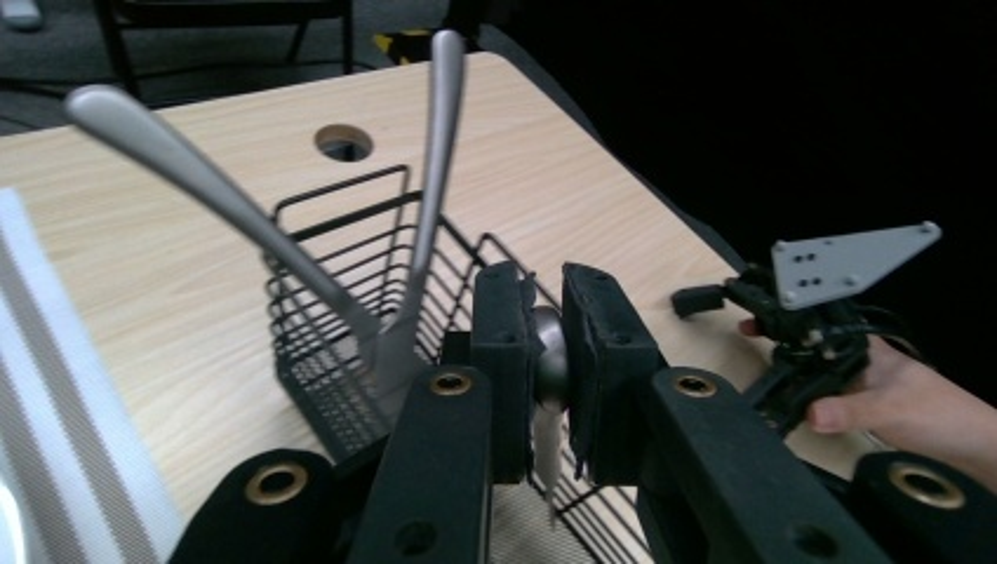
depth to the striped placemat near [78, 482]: 24 cm
